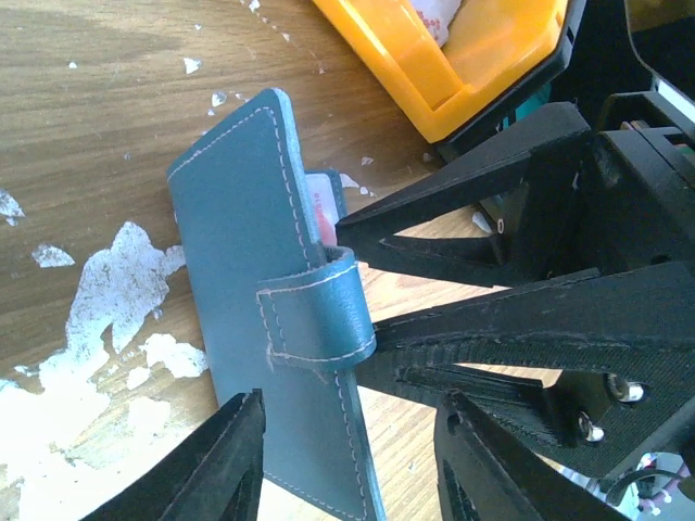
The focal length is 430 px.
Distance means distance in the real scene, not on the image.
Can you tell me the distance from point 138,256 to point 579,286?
0.441ft

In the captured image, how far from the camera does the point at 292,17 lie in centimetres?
19.5

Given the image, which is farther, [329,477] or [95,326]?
[95,326]

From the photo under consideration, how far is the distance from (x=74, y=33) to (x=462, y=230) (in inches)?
8.45

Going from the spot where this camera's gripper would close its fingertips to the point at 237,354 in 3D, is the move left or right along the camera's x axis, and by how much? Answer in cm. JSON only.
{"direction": "left", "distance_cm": 3.6}

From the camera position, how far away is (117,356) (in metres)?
0.141

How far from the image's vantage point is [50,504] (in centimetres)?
12.7

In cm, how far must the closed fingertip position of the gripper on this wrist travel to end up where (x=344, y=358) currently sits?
1.4

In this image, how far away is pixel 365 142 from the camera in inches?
8.64

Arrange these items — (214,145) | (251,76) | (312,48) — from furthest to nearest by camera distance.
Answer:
(312,48) → (251,76) → (214,145)

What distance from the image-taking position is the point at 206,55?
0.550ft

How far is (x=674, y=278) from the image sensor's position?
79mm

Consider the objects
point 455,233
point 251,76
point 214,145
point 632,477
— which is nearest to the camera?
point 214,145

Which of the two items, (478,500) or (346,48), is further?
(346,48)

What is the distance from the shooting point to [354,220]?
5.26 inches

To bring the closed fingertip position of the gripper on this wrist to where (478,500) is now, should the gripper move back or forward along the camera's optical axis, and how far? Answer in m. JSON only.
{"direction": "back", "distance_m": 0.025}

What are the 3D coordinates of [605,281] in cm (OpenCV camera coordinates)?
(5.2, 0.3, 8.4)

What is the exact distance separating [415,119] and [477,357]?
144 mm

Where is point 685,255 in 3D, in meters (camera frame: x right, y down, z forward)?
(0.069, -0.002, 0.086)

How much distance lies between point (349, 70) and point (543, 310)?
17.3 cm

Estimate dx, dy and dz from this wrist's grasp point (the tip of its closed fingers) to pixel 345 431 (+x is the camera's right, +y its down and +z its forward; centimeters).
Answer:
(-0.1, 0.7, 0.9)

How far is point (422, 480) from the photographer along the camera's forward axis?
23.1cm

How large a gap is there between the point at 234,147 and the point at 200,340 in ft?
0.264

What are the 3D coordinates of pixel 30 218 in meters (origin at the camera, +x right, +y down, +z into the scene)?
(-0.096, -0.014, 0.129)

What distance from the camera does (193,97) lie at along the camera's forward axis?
0.536ft

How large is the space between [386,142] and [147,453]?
17.9cm
